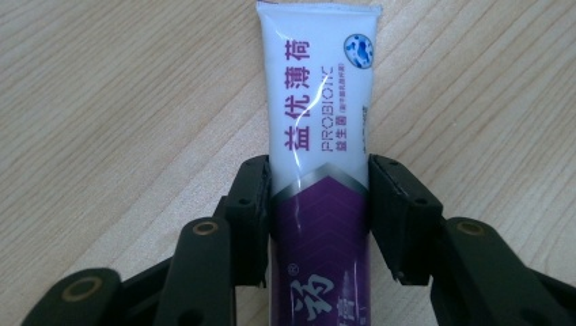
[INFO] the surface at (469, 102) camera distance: 4 inches
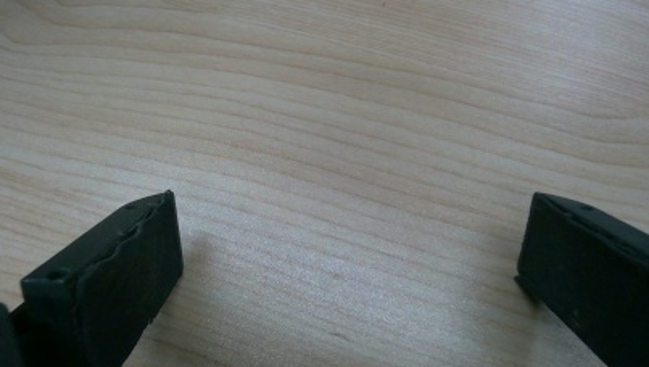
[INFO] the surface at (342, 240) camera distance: 4 inches
